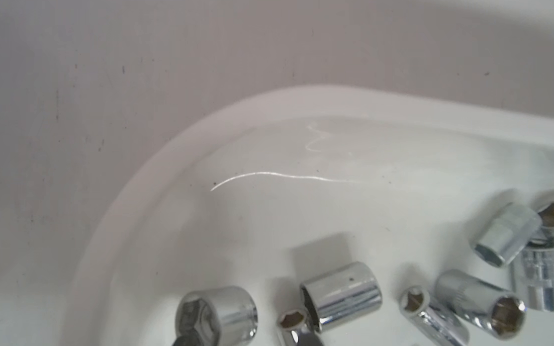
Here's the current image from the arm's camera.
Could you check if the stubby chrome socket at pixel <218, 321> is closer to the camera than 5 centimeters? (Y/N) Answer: N
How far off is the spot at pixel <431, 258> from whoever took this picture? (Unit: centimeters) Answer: 16 centimeters
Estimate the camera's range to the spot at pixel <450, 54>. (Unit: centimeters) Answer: 16 centimeters
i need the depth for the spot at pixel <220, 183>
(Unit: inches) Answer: 5 inches
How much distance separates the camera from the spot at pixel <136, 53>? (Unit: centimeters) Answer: 12 centimeters
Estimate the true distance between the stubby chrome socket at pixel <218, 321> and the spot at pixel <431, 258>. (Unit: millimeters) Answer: 98 millimeters
